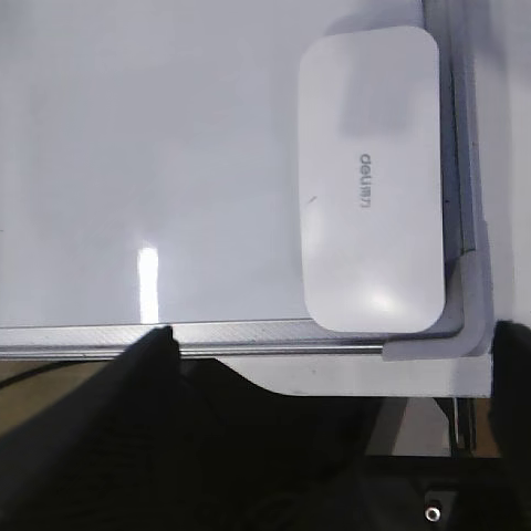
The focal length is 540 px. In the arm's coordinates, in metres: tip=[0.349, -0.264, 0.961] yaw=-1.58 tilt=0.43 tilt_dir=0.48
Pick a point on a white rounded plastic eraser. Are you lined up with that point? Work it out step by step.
White rounded plastic eraser: at (371, 177)
Where the gripper would land: (382, 292)
Gap right in the image ~ -0.004 m
Gap up in the image ~ 0.048 m
Image right, in the arm's axes = (cos(yaw), sin(yaw)) = (cos(-1.58), sin(-1.58)) = (-0.009, -1.000)
Image up, in the arm's axes = (-sin(yaw), cos(yaw)) = (1.000, -0.009)
Move = gap right * image right + gap up * image up = -0.004 * (-0.009, -1.000) + 0.048 * (1.000, -0.009) = (0.048, 0.004) m
Target = tip + move = (0.349, -0.264) + (0.048, 0.004) = (0.397, -0.260) m
Length of the move = sqrt(0.048**2 + 0.004**2) = 0.048 m
Lined up (within 0.02 m)? 0.048 >= 0.02, so no
